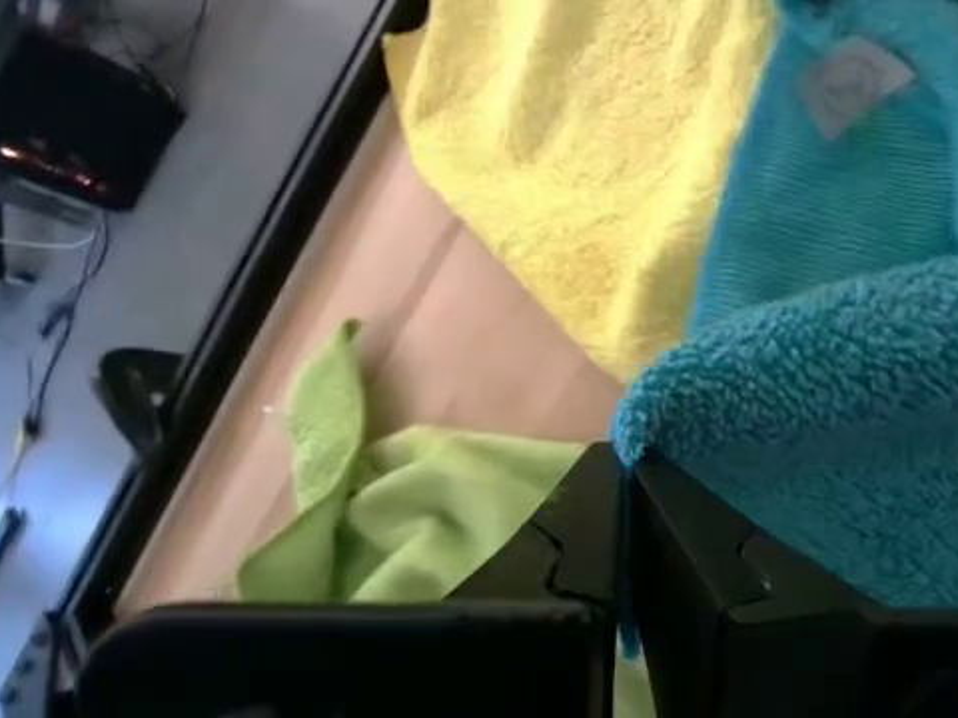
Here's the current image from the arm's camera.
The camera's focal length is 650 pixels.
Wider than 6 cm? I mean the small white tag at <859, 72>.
no
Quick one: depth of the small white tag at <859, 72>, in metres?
0.188 m
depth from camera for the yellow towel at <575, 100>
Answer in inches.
11.3 in
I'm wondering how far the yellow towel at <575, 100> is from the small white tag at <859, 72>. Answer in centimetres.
13.3 cm
